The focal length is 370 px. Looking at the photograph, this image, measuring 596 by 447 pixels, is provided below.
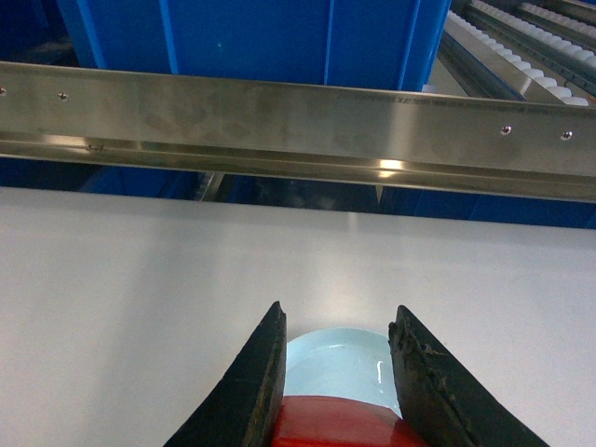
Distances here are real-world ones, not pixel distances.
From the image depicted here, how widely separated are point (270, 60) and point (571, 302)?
398 millimetres

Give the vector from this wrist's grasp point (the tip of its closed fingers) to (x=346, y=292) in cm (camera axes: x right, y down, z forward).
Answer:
(3.8, 4.2, 29.3)

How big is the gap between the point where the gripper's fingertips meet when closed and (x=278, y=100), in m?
0.264

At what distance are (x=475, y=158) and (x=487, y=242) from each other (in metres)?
0.145

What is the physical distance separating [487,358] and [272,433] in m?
0.337

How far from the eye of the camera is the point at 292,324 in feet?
1.201

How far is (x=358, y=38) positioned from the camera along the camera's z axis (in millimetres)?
291

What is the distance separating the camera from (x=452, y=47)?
55.2cm

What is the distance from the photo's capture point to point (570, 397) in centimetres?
33.2

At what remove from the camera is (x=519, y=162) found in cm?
35.5

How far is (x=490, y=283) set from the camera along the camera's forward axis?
1.352 feet

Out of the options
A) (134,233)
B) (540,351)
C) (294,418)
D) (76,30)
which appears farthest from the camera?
(134,233)

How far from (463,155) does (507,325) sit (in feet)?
0.590

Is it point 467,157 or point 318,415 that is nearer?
point 318,415

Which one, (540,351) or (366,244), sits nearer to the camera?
(540,351)

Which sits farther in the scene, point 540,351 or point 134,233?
point 134,233

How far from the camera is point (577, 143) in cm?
33.7

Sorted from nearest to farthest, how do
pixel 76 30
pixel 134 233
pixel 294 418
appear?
1. pixel 294 418
2. pixel 76 30
3. pixel 134 233

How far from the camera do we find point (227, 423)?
61 millimetres

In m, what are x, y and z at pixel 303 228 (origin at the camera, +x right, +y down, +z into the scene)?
(0.000, -0.003, 0.454)

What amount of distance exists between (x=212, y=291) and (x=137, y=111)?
18.9cm

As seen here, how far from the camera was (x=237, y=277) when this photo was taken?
0.400 meters

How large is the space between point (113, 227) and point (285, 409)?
419mm

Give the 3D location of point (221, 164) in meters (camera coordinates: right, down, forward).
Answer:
(-0.083, -0.068, 0.378)

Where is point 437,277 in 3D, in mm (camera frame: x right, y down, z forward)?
(150, 52, 413)

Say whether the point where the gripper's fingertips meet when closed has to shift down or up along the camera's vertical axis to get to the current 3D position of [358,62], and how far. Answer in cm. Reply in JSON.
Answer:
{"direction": "up", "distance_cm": 16.1}

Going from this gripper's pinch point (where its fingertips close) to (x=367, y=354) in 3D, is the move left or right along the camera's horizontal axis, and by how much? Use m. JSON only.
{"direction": "right", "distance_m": 0.051}
